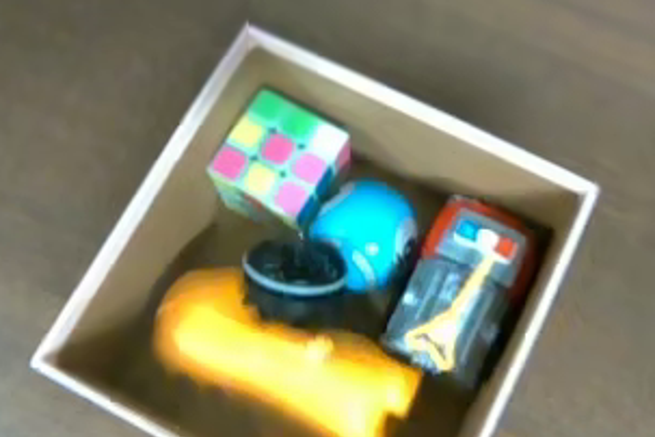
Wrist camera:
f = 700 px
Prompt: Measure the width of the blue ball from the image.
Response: 50 mm

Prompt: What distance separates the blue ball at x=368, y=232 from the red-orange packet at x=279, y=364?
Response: 81 mm

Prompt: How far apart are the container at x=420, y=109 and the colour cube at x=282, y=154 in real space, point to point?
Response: 81 mm

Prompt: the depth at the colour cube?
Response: 376 mm

